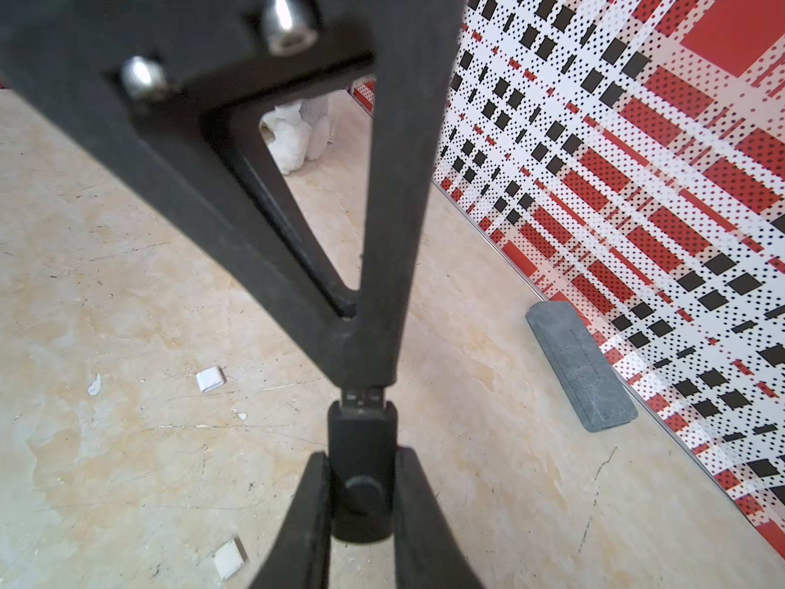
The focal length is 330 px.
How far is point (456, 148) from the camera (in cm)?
62.2
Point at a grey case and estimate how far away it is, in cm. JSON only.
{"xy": [580, 364], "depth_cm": 42.0}
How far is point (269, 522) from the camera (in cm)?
25.6
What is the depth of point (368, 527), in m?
0.094
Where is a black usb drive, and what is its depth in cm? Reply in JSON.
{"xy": [361, 459], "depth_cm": 9.0}
